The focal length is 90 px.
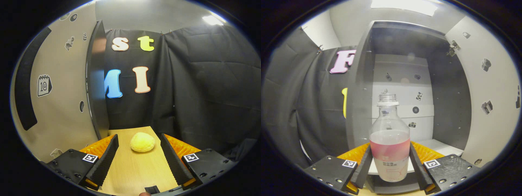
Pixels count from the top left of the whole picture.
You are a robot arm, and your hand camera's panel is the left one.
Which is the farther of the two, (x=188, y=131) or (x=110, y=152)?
(x=188, y=131)

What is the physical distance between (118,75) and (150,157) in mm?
746

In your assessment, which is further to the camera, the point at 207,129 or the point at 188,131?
the point at 188,131

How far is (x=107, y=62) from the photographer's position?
2.366 feet

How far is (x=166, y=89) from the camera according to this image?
777mm

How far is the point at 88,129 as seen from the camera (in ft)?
0.924

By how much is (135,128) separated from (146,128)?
105 mm

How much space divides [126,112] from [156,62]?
2.101 ft

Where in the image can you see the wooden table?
(138, 174)

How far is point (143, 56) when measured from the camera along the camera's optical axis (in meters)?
0.775

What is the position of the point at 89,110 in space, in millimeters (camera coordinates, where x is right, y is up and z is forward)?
(-172, -58, 324)

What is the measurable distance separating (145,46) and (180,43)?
384 mm

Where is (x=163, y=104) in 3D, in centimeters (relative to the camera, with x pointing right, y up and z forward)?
(31.6, -7.0, 78.7)

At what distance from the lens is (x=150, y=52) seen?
784mm

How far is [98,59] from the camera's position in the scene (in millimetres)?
417

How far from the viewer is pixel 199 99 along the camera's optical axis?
54.3 centimetres

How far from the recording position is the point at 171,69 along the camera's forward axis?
2.513 feet

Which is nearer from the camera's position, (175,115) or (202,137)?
(202,137)
